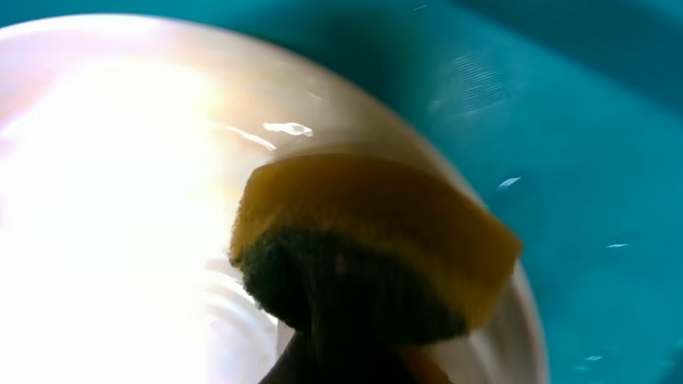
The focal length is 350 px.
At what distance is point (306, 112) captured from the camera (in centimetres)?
8.7

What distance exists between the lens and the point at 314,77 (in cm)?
8.4

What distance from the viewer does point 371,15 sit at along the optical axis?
0.084 metres

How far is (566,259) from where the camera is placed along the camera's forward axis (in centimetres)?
9.5

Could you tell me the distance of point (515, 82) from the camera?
0.276ft

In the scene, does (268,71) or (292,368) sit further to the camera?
(268,71)

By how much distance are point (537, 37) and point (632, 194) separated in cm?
4.7

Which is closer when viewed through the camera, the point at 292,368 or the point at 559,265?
the point at 292,368

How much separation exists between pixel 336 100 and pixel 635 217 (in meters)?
0.082

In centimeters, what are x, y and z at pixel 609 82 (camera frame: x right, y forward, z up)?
(6.3, 8.1, 2.6)

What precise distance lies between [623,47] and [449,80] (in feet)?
0.127

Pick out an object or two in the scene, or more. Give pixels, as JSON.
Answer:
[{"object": "yellow sponge", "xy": [375, 231]}]

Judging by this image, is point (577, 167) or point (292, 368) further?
point (577, 167)

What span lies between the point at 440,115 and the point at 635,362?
92 millimetres

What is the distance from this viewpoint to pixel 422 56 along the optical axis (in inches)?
3.34

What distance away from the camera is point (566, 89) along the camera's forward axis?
8.3 cm

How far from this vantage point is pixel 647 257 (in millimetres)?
92

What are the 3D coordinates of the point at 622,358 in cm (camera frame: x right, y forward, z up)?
(8.1, 10.1, -4.8)
